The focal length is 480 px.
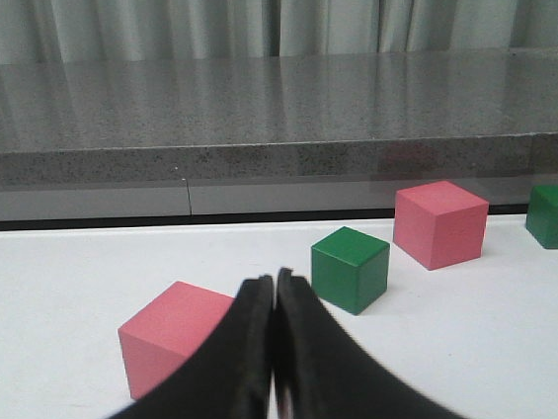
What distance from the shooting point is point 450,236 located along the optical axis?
0.459 m

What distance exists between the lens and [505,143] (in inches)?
20.55

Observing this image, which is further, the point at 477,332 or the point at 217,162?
the point at 217,162

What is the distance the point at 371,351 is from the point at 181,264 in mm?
212

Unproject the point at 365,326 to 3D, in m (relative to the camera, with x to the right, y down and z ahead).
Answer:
(0.071, 0.095, 0.399)

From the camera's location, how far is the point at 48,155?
520 mm

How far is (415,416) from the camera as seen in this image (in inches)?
2.54

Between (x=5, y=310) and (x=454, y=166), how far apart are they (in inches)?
18.36

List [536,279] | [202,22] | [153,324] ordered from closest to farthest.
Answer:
1. [153,324]
2. [536,279]
3. [202,22]

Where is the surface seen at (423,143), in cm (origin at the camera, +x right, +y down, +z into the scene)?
(15.5, -7.1, 52.3)

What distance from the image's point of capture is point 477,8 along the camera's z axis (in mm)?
1103

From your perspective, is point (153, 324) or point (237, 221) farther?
point (237, 221)

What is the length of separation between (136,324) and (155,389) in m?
0.257

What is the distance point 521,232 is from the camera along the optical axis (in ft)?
1.728

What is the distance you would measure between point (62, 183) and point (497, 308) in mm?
455

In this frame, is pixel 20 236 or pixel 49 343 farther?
pixel 20 236

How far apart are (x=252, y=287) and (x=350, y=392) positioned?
5.0 cm

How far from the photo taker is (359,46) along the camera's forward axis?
1.104 metres

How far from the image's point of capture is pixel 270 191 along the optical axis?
55.4 centimetres

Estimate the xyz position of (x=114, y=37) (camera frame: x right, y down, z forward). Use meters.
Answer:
(-0.381, -0.398, 1.111)

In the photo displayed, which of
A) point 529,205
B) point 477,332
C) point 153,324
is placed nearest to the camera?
point 153,324

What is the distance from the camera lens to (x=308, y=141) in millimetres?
522
